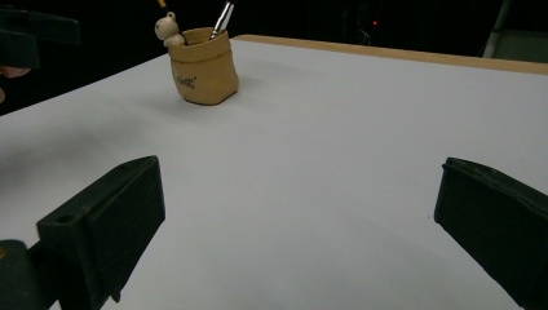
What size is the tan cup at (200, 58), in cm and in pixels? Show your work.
Actual span ≈ 9.9 cm
Endpoints: (194, 30), (211, 103)
Span in pixels = √((211 − 194)² + (103 − 30)²) = 75 px
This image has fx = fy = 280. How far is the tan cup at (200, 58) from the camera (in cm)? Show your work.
Depth = focal length × actual span / span in pixels = 280 × 9.9 / 75 = 37.0 cm
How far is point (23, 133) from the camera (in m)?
0.357
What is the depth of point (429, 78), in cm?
33.6
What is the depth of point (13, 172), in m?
0.290
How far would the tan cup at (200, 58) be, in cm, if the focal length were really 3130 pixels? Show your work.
Depth = focal length × actual span / span in pixels = 3130 × 9.9 / 75 = 413.2 cm
